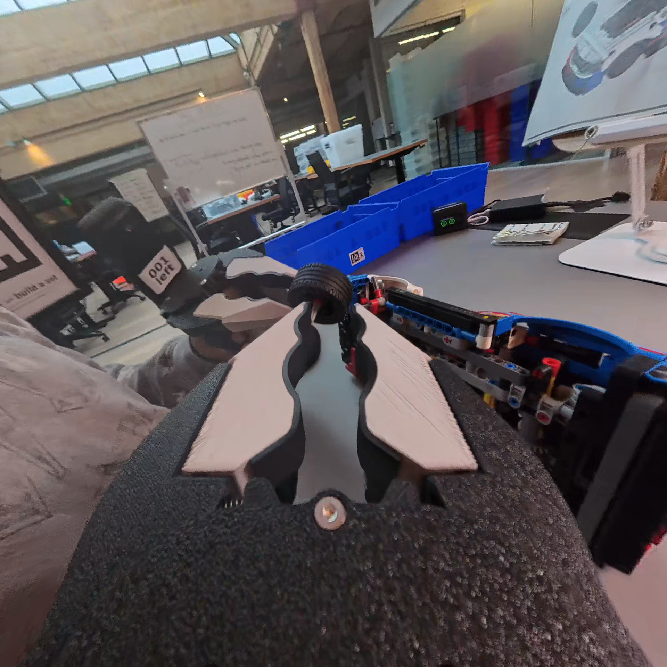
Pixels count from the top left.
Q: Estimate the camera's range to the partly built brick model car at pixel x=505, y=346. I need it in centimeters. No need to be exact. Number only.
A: 18
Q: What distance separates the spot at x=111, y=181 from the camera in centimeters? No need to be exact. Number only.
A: 191
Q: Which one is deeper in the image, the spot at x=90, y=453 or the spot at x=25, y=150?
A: spot at x=25, y=150
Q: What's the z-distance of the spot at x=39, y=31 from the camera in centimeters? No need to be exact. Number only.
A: 346
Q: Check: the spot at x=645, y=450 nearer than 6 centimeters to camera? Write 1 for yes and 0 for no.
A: 0
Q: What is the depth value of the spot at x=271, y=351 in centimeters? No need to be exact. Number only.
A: 10
